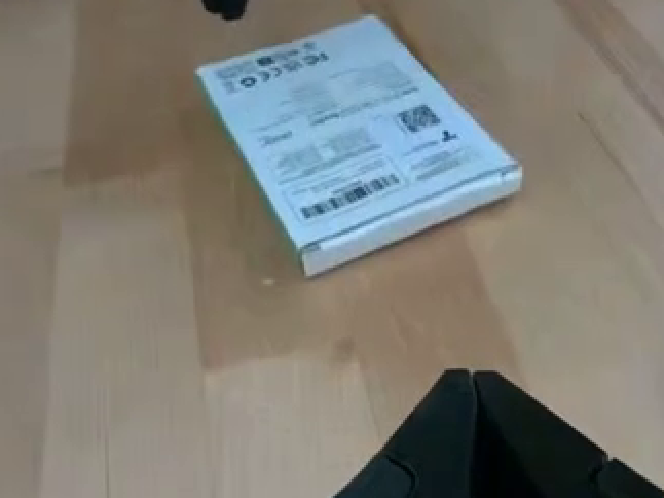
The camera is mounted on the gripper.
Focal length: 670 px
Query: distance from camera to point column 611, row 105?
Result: About 27.3 cm
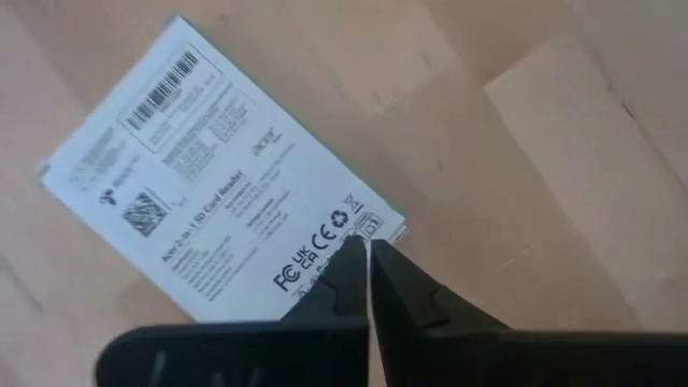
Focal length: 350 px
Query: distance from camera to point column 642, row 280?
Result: About 15.0 cm
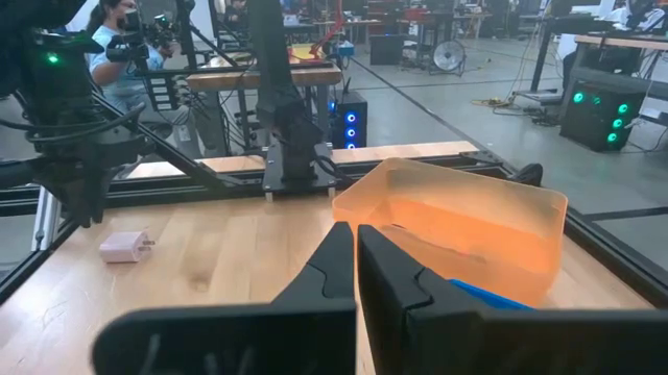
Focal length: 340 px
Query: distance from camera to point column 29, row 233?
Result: About 50.3 cm
